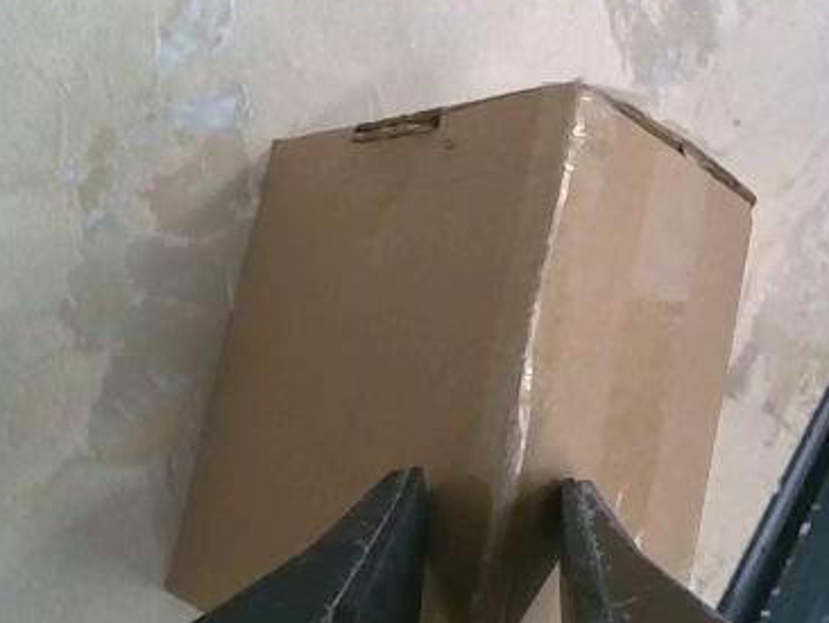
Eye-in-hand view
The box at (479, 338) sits 6 inches from the camera.
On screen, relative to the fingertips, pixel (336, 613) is lower.
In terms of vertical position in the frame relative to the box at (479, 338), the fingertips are further down.
